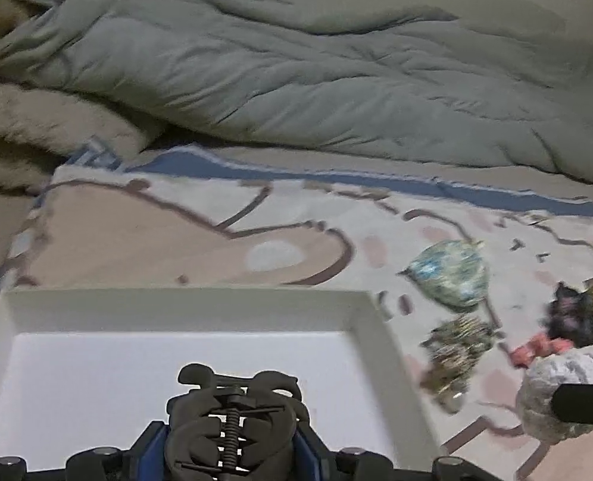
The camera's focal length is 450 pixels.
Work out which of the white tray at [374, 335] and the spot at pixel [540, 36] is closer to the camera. white tray at [374, 335]
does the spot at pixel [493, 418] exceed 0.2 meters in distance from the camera yes
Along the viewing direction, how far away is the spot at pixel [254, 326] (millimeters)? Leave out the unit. 366
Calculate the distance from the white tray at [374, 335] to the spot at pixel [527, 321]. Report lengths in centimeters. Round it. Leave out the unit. 21
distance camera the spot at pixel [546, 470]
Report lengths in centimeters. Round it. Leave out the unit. 29
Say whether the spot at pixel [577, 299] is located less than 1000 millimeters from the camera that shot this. yes
